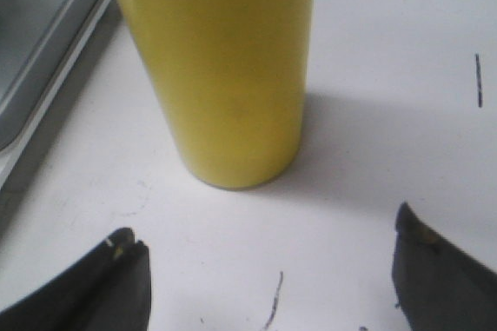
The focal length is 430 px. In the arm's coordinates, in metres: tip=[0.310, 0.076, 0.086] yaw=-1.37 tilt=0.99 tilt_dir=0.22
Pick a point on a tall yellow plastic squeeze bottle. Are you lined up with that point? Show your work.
Tall yellow plastic squeeze bottle: at (216, 9)
Spot straight below the gripper: (276, 316)
Error right in the image ~ -0.012 m
Error up in the image ~ 0.047 m
Image right, in the arm's axes = (cos(yaw), sin(yaw)) = (cos(-1.37), sin(-1.37)) = (0.199, -0.980)
Image up, in the arm's axes = (-sin(yaw), cos(yaw)) = (0.980, 0.199)
Move = error right * image right + error up * image up = -0.012 * (0.199, -0.980) + 0.047 * (0.980, 0.199) = (0.044, 0.021) m
Target = tip + move = (0.310, 0.076) + (0.044, 0.021) = (0.354, 0.097) m
Distance to move = sqrt(0.044**2 + 0.021**2) = 0.049 m
Lined up (within 0.02 m)? 0.049 >= 0.02, so no
